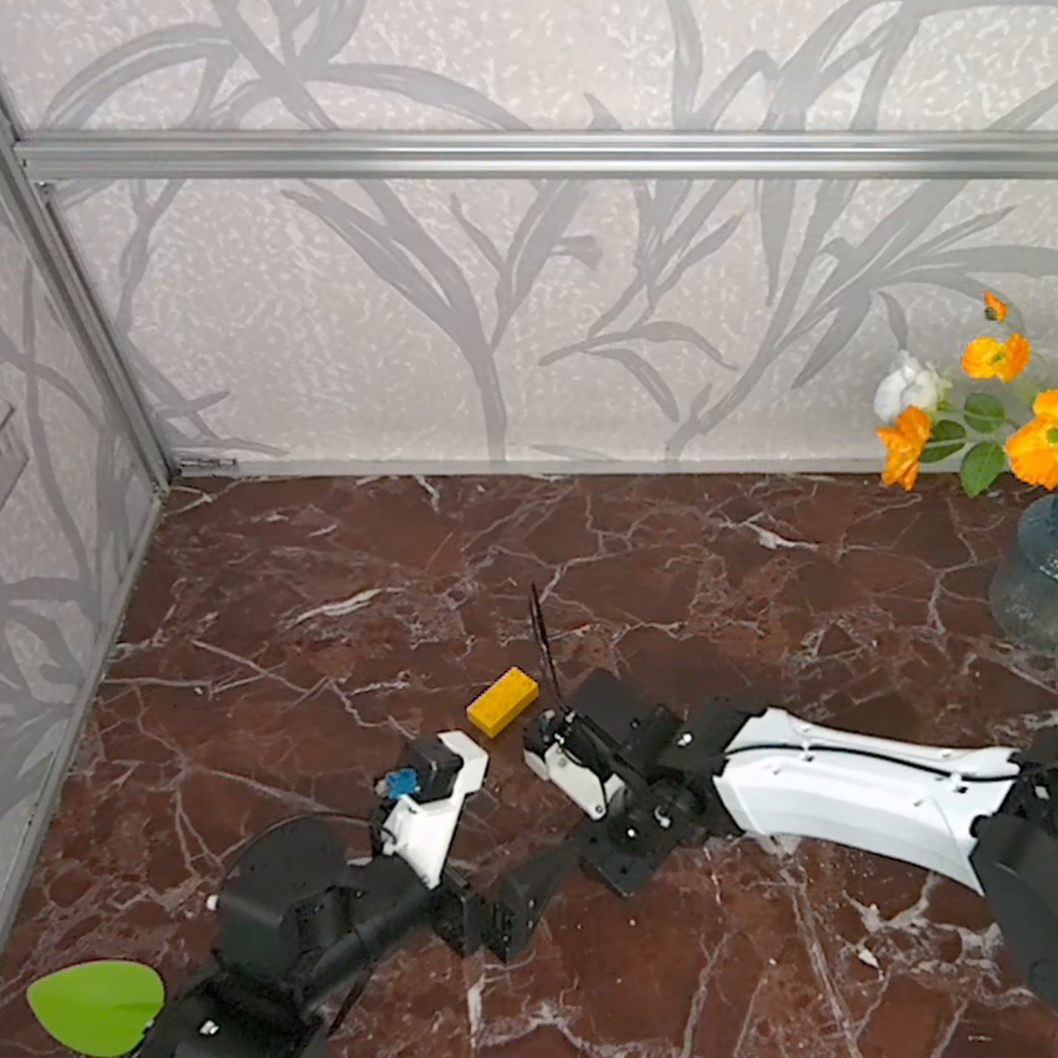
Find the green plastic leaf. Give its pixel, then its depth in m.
(71, 1001), 0.850 m
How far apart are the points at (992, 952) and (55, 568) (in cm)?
93.8
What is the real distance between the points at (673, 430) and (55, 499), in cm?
64.8
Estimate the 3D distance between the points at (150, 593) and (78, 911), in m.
0.34
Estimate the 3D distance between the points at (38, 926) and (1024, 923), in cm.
79.6
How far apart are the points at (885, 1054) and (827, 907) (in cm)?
12.0
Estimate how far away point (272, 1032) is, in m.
0.60
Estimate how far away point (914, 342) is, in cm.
115.2
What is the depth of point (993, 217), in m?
1.04
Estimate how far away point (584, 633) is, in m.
1.09
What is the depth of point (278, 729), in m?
1.02
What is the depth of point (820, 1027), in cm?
84.8
